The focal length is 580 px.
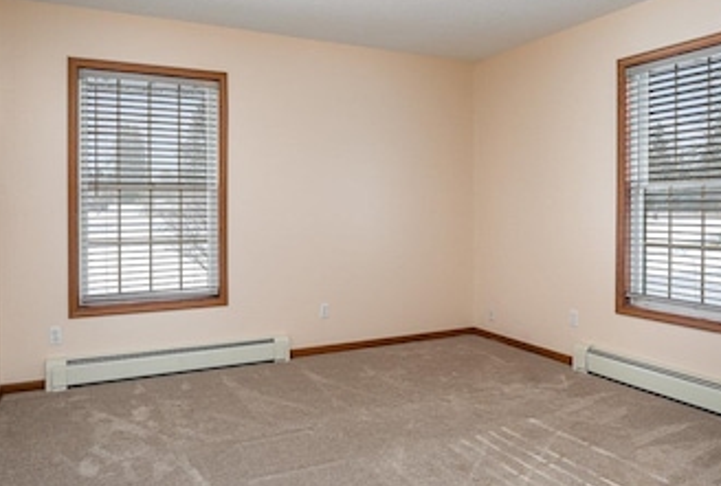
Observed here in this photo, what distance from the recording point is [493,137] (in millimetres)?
5264

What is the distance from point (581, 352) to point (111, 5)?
13.4 ft

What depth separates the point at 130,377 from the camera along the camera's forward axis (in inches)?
159

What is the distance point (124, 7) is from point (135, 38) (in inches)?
8.8

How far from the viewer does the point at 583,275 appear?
4.39 meters

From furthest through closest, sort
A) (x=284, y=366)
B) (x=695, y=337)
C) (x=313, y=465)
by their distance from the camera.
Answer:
(x=284, y=366) → (x=695, y=337) → (x=313, y=465)

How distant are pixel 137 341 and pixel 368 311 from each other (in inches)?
74.9

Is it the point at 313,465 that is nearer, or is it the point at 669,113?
the point at 313,465

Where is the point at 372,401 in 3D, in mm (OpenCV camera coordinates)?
(73, 992, 3689)

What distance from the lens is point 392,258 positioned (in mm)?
5168

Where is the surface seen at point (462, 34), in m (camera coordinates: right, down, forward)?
(0.80, -1.64, 4.55)

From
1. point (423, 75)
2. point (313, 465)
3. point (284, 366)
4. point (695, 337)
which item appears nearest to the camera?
point (313, 465)

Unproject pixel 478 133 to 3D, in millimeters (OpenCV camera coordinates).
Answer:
(1098, -1035, 5455)

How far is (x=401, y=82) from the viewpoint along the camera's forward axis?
5.13 meters

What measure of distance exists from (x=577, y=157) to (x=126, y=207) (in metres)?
3.35

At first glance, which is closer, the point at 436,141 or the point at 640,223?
the point at 640,223

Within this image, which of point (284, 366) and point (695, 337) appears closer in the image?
point (695, 337)

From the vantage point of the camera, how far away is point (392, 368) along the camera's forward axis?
4.41 metres

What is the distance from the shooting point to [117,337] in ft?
13.4

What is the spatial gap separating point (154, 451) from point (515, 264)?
3.30 metres

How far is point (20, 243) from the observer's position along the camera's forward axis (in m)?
3.80

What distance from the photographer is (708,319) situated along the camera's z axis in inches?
142

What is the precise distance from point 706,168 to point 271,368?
3.20 meters
